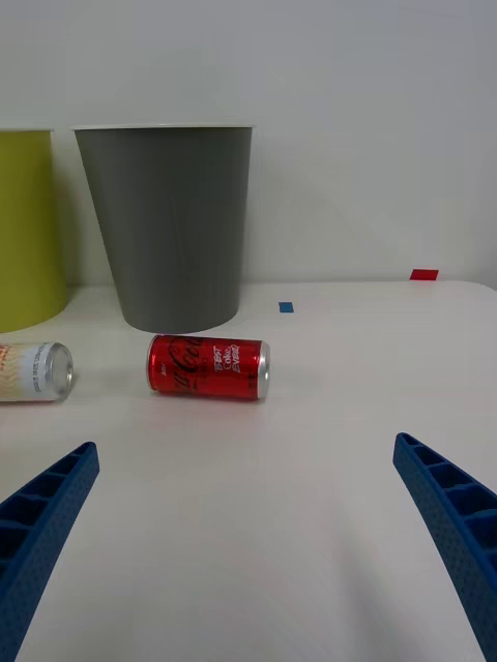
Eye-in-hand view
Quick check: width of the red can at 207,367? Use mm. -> 53 millimeters.
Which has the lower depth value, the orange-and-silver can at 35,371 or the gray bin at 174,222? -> The orange-and-silver can.
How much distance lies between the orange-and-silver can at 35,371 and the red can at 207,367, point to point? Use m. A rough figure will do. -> 0.14 meters.
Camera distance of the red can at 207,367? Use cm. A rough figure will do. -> 35 centimeters.
